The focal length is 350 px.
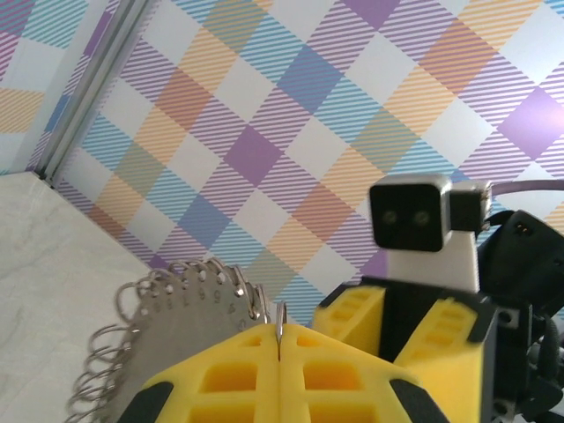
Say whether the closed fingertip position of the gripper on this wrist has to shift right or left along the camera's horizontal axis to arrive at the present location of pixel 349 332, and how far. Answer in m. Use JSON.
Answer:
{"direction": "right", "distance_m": 0.031}

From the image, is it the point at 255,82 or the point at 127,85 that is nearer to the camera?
the point at 255,82

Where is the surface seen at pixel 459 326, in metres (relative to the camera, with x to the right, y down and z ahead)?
(0.077, 0.048, 0.146)

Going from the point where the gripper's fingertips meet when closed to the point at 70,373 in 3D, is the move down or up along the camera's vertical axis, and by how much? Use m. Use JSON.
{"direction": "down", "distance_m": 0.170}

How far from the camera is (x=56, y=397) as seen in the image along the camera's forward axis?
40.7cm

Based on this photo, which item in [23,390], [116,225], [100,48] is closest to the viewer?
[23,390]

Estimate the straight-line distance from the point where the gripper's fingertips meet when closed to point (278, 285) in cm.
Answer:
65.2

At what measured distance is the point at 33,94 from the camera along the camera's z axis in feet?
1.95

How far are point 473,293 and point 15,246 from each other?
620mm

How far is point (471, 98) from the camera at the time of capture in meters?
0.59

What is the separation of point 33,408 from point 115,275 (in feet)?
0.85

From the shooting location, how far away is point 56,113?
2.212 feet

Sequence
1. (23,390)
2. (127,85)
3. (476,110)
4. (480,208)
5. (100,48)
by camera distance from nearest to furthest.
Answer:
(480,208) < (23,390) < (476,110) < (100,48) < (127,85)

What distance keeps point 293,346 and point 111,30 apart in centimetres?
73.5

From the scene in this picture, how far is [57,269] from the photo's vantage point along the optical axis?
54.9 centimetres

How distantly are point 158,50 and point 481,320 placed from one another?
2.297 feet

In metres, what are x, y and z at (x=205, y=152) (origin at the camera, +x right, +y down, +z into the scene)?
(-0.143, -0.120, 0.693)

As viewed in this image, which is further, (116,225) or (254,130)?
(116,225)

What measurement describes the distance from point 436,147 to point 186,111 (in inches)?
18.73

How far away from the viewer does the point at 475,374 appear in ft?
0.42

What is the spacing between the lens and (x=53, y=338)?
457 mm

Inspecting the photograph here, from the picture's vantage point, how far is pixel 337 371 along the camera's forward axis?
7.2 cm

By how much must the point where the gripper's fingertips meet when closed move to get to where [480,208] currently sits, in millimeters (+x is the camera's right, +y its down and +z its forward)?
(108, -37, 91)

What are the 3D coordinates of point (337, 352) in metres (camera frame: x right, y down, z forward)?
(0.013, 0.030, 0.074)

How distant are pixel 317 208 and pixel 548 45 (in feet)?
1.51

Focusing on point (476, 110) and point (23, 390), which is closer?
point (23, 390)

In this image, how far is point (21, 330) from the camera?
1.442 ft
